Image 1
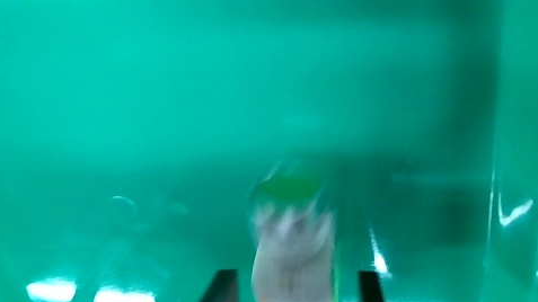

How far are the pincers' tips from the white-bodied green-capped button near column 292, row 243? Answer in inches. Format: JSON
{"result_in": 0.9}
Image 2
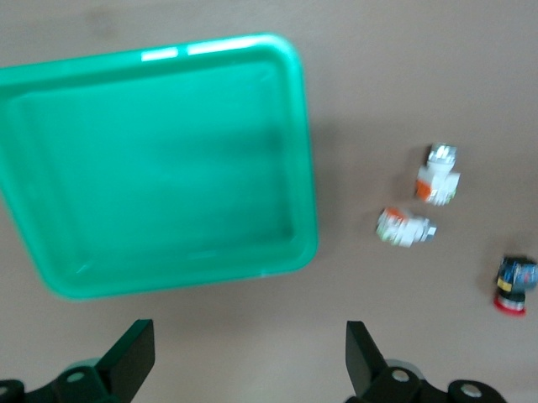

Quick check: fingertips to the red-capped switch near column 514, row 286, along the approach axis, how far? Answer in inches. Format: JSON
{"result_in": 10.7}
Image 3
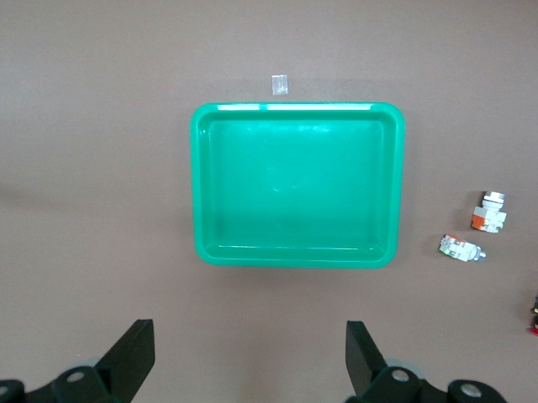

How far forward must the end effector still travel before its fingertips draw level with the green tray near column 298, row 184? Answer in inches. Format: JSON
{"result_in": 15.2}
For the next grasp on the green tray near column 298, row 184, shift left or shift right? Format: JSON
{"result": "right"}
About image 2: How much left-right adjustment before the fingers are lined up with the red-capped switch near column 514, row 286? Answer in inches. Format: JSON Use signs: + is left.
{"left_in": -13.5}
